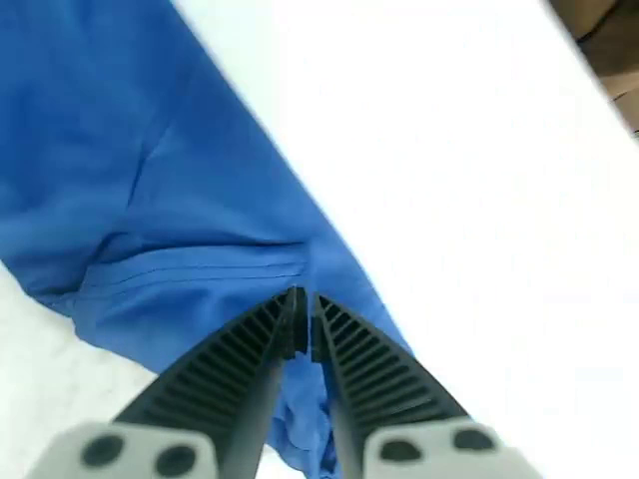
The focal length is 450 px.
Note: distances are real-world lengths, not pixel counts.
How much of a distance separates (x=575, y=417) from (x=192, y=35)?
0.32 meters

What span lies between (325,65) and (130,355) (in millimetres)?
194

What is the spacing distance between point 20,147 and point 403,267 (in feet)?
0.69

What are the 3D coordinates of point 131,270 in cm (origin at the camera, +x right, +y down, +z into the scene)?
(-9.9, 1.5, 22.5)

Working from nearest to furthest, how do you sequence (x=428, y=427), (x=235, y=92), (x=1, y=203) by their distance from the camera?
(x=428, y=427) < (x=1, y=203) < (x=235, y=92)

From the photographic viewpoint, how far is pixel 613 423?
290mm

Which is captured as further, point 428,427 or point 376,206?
point 376,206

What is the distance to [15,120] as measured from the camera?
219mm

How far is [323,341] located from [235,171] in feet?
0.51

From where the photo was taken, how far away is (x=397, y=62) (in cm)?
28.1

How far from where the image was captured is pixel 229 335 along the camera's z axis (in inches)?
4.32

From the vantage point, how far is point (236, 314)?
9.41 inches

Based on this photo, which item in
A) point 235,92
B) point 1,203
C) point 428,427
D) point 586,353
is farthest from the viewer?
point 586,353

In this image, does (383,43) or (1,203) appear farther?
(383,43)

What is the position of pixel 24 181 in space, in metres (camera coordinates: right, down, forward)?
(-0.147, -0.028, 0.216)

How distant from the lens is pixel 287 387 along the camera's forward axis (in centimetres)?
24.0

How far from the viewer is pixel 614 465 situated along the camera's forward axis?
0.29 metres

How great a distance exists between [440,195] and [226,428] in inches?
8.84

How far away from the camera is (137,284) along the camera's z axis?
0.738 ft

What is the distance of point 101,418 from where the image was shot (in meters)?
0.22

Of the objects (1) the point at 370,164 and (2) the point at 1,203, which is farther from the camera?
(1) the point at 370,164

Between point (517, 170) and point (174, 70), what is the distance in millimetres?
216

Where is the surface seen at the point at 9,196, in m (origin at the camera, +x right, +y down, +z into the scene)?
(-0.151, -0.021, 0.212)
